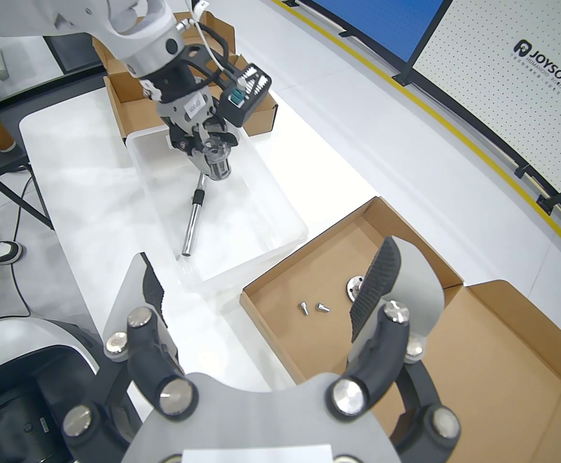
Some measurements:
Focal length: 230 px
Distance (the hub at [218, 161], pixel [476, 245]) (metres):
1.57
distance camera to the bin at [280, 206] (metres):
0.41
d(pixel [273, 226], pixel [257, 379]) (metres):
0.25
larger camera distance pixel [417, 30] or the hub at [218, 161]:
pixel [417, 30]
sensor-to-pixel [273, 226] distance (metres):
0.44
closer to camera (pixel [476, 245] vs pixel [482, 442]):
pixel [482, 442]
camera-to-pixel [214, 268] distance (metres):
0.39
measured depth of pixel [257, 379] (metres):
0.33
